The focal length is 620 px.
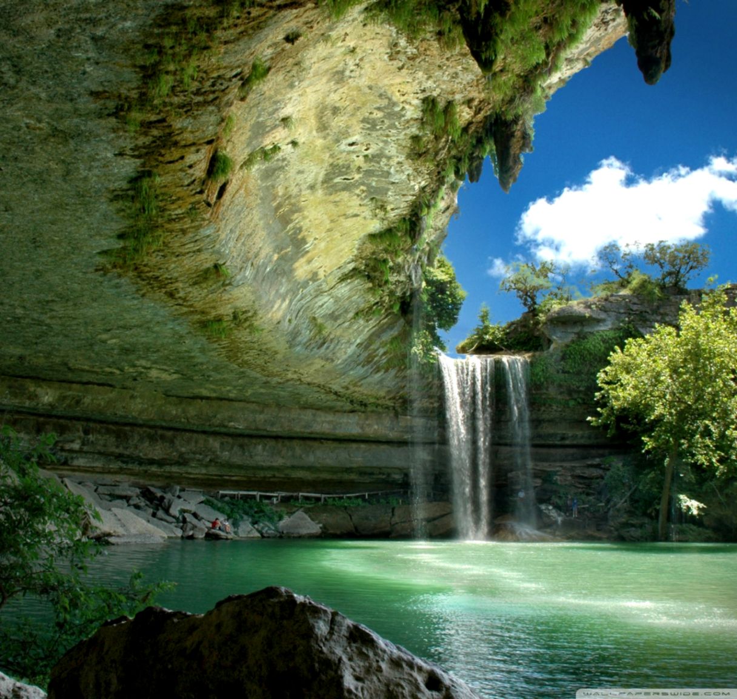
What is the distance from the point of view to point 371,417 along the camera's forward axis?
72.3 ft

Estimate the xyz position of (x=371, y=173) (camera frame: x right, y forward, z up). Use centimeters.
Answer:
(6, 1030, 293)

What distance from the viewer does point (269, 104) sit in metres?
7.66

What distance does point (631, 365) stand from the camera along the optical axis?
813 inches

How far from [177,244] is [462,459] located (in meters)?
15.4

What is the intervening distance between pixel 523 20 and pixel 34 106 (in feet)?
17.7

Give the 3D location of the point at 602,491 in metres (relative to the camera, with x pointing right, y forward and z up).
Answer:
(8.15, 21.56, -4.95)

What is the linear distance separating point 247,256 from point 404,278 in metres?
5.59

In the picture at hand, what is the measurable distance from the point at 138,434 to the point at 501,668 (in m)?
16.5

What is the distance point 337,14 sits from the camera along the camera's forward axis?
240 inches

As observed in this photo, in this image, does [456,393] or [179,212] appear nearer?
[179,212]

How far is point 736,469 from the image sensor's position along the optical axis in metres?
19.1

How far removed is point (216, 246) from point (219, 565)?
5.25 m

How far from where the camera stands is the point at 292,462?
21859mm

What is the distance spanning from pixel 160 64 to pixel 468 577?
323 inches

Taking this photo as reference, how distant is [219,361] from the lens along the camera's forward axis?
15266 mm

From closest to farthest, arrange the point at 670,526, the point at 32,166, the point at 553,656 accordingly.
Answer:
the point at 553,656 < the point at 32,166 < the point at 670,526

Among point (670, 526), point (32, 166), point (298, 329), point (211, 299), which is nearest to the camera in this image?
point (32, 166)

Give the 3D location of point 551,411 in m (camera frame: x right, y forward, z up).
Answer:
(6.85, 23.16, -2.32)

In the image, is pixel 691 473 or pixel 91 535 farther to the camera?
pixel 691 473

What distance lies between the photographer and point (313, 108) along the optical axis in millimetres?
8305

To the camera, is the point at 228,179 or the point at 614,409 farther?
the point at 614,409

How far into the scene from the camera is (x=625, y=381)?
20297 mm
